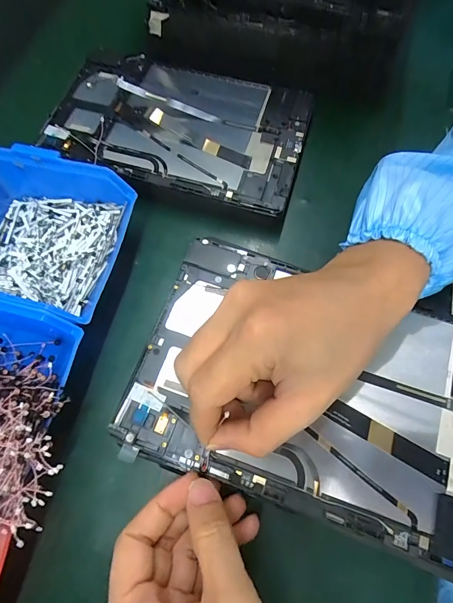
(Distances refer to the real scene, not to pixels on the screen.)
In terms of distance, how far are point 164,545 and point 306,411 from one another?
0.384 ft

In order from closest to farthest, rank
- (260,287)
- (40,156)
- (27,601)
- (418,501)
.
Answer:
1. (260,287)
2. (418,501)
3. (27,601)
4. (40,156)

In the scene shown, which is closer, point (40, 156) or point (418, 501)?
point (418, 501)

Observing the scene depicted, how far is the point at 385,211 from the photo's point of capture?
0.752 ft

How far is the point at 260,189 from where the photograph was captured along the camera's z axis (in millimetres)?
320

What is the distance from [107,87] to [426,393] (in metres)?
0.387

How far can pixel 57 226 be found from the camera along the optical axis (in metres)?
0.309

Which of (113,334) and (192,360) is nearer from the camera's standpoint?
(192,360)

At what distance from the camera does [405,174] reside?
0.747 ft

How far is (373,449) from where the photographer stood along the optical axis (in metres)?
0.217

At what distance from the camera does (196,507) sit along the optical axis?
0.191 m

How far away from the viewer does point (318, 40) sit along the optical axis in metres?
0.333

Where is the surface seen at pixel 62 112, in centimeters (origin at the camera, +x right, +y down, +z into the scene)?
(-15.8, -18.3, 34.6)

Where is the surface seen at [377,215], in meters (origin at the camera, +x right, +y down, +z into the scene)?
(0.099, -0.056, 0.234)

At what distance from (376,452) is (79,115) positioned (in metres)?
0.379

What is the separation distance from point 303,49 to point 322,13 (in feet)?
0.122

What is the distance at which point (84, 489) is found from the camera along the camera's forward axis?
0.260 meters

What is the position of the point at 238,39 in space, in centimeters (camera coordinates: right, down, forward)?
(1.2, -25.7, 35.2)

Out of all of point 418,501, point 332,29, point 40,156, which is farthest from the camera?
point 332,29

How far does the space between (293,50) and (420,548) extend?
409 mm

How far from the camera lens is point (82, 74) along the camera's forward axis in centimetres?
36.7

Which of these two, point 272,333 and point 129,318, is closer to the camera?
point 272,333
